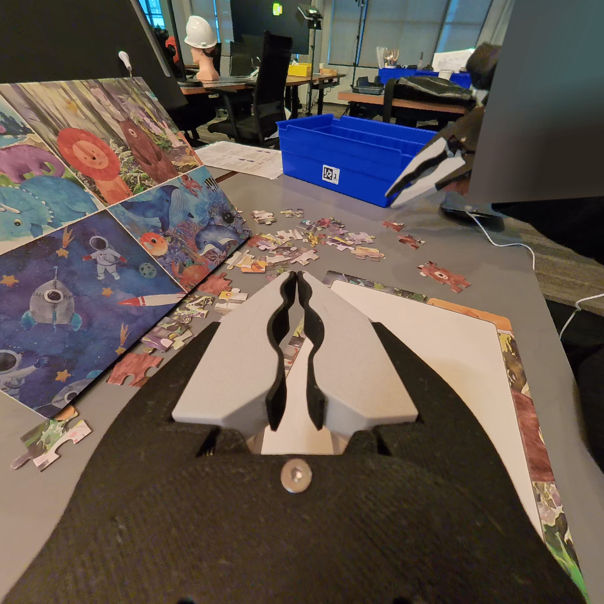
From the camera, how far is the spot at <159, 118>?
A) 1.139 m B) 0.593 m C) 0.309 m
C)
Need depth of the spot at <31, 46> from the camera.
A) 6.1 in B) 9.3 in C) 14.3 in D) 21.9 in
B)
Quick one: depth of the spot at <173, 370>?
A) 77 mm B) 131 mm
A)
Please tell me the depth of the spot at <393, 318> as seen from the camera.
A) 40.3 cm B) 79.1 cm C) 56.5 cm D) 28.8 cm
D)
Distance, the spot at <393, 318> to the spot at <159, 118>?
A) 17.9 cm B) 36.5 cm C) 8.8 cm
B)
